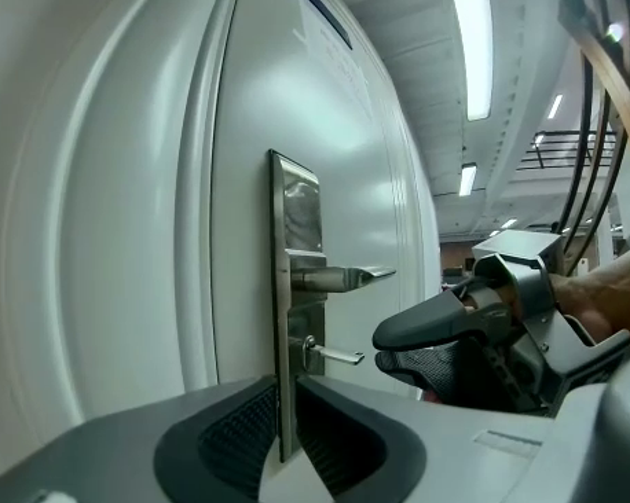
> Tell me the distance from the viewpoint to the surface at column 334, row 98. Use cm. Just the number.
34
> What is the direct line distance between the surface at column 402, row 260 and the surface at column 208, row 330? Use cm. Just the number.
61
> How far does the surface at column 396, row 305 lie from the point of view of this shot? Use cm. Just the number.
55
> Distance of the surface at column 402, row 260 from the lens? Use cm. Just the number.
63
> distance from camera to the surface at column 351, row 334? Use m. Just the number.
0.30
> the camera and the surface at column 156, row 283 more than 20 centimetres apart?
No.
